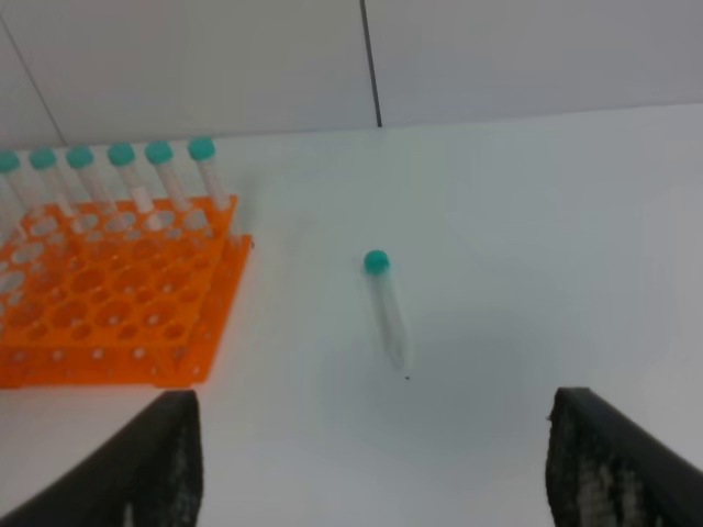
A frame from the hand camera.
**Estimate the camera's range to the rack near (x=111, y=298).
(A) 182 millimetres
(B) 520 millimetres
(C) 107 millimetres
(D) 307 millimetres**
B

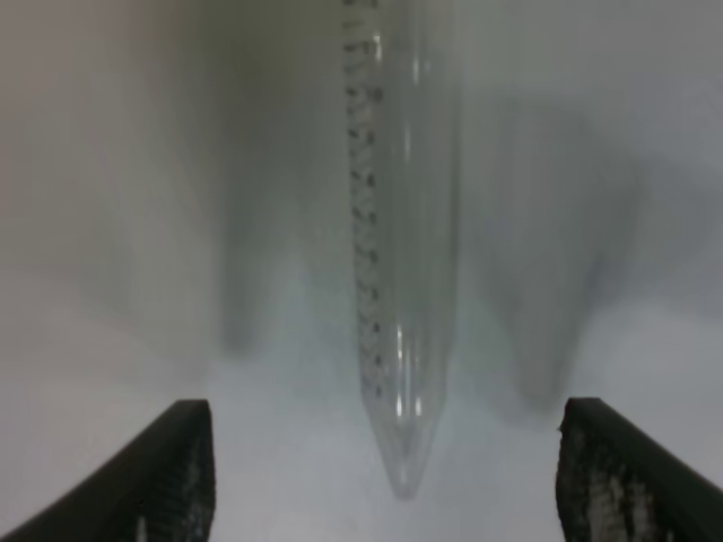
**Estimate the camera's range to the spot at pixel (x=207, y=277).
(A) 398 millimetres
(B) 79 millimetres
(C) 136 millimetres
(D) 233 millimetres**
C

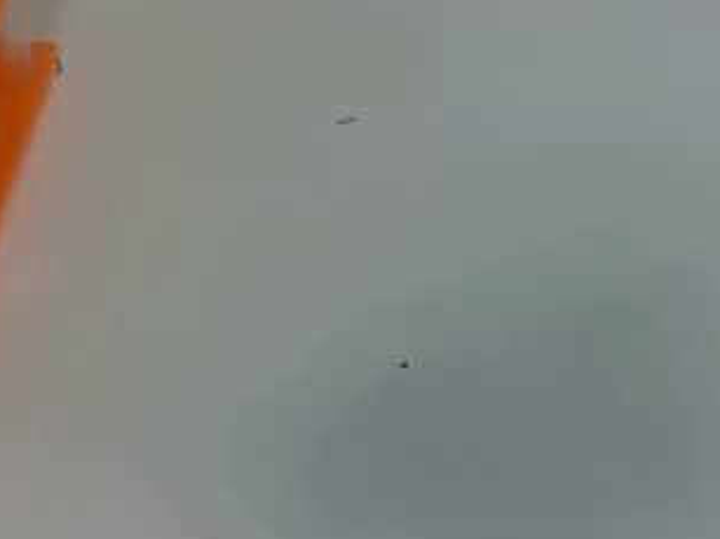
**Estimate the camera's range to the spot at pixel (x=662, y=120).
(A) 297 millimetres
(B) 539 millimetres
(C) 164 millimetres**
B

